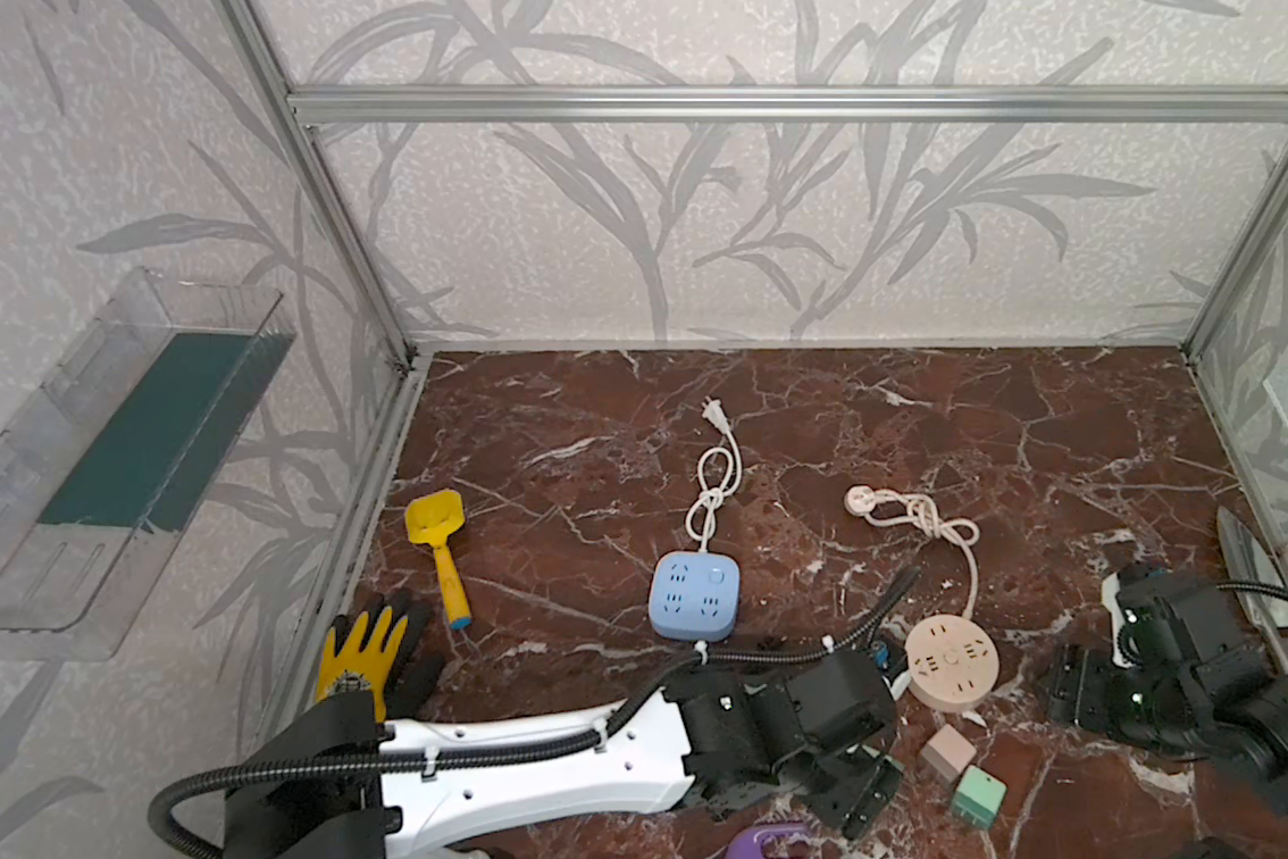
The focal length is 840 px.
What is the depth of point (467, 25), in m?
0.916
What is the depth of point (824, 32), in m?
0.929
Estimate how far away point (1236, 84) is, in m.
0.975
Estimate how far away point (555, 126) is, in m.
1.014
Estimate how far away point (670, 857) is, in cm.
80.0
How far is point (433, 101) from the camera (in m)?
0.954
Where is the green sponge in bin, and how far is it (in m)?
(169, 438), 0.652 m
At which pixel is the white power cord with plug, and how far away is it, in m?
(719, 468), 1.096 m
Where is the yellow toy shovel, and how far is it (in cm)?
(432, 518), 102.8 cm
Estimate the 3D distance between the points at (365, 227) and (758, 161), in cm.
53.2
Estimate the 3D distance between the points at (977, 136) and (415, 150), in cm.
69.5
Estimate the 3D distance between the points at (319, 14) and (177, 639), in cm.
66.5
